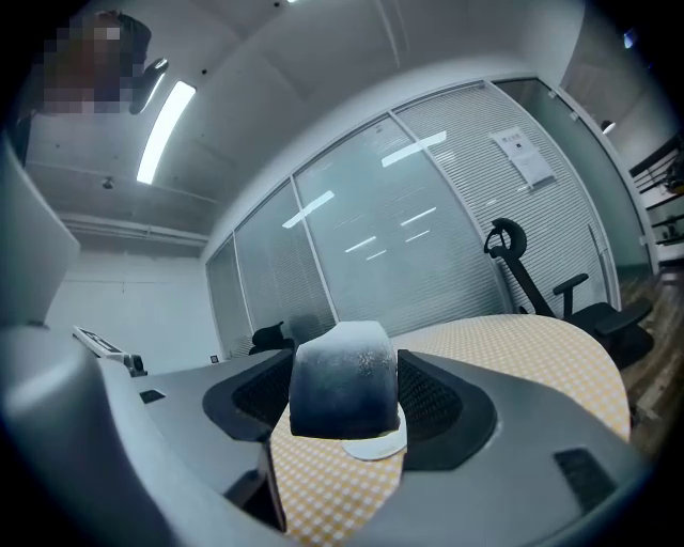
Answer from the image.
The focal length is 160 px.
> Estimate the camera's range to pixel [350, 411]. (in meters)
0.067 m.
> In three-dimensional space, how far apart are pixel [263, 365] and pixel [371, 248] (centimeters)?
105.8 cm.
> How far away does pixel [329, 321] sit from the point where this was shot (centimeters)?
120.6 cm.
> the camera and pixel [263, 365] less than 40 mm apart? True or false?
False.
